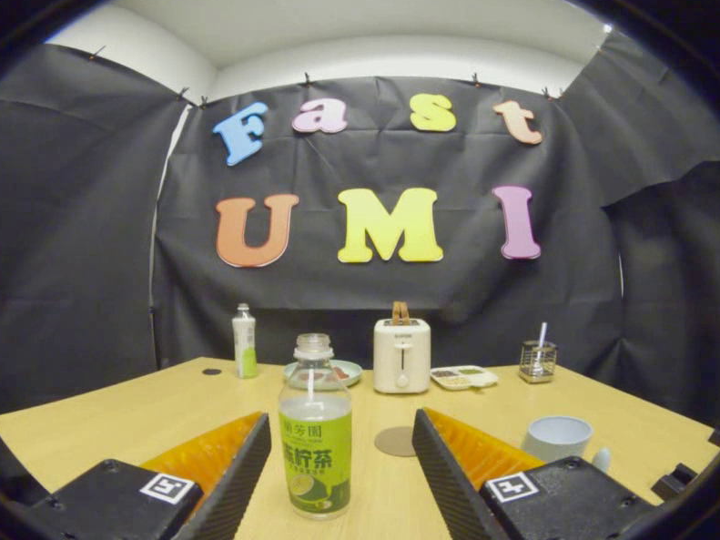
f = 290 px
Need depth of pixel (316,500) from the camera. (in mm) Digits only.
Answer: 167
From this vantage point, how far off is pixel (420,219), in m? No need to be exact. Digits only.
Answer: 0.94
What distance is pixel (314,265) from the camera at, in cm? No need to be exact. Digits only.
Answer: 92
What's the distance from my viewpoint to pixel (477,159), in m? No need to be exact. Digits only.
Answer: 0.96
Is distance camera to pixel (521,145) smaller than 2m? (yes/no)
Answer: Yes
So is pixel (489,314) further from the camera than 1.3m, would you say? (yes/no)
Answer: No
